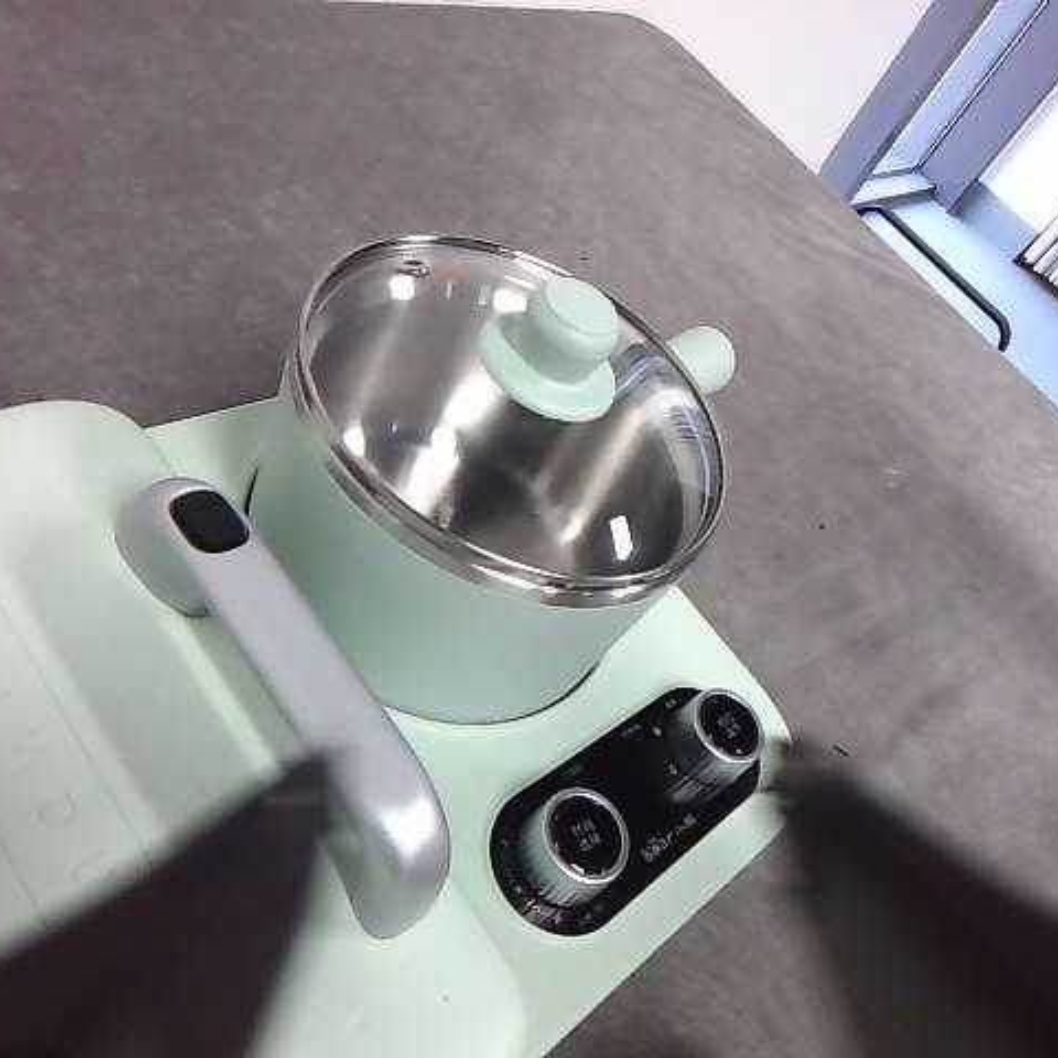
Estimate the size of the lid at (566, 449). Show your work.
Physical size ≈ 15.2 cm
Edge pixels: (302, 317), (712, 522)
Size in pixels = √((712 − 302)² + (522 − 317)²) = 458 px
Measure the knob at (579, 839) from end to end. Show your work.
Physical size ≈ 3.7 cm
Edge pixels: (534, 886), (613, 806)
Size in pixels = √((613 − 534)² + (886 − 806)²) = 112 px
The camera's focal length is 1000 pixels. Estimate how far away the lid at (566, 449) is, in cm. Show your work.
Depth = focal length × physical size / size in pixels = 1000 × 15.2 / 458 = 33.2 cm
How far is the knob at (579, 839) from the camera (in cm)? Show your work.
Depth = focal length × physical size / size in pixels = 1000 × 3.7 / 112 = 33.0 cm
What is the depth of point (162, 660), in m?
0.289
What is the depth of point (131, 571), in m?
0.302
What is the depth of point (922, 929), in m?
0.079
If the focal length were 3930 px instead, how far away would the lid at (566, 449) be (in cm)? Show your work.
Depth = focal length × physical size / size in pixels = 3930 × 15.2 / 458 = 130.4 cm
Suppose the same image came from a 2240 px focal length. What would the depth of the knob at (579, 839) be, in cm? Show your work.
Depth = focal length × physical size / size in pixels = 2240 × 3.7 / 112 = 74.0 cm
